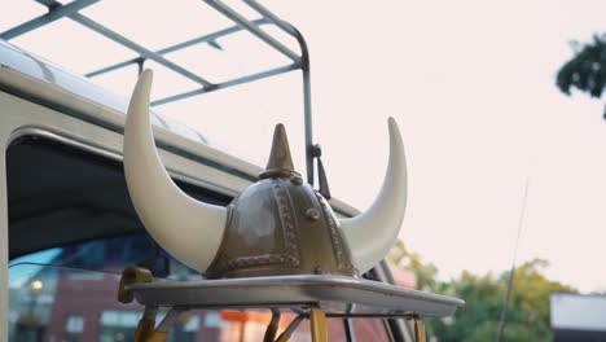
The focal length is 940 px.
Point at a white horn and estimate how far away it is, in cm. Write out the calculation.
Position in the image: (165, 194)
Opposite edges: (134, 91), (203, 270)
Apparent size = sqrt((203 - 134)**2 + (270 - 91)**2) = 192 px
Actual size ~ 24.5 cm
Depth = focal length * actual size / apparent size = 940 * 24.5 / 192 = 119.9 cm
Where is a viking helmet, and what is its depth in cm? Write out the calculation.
Position in the image: (260, 213)
Opposite edges: (128, 187), (395, 239)
Apparent size = sqrt((395 - 128)**2 + (239 - 187)**2) = 272 px
Actual size ~ 35.6 cm
Depth = focal length * actual size / apparent size = 940 * 35.6 / 272 = 123.0 cm
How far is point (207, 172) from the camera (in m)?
1.576
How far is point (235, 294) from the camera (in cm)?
109.8
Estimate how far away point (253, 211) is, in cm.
124.4
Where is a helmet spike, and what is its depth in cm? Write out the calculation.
Position in the image: (279, 156)
Opposite edges: (277, 176), (281, 125)
Apparent size = sqrt((281 - 277)**2 + (176 - 125)**2) = 51 px
Actual size ~ 7.4 cm
Depth = focal length * actual size / apparent size = 940 * 7.4 / 51 = 136.4 cm
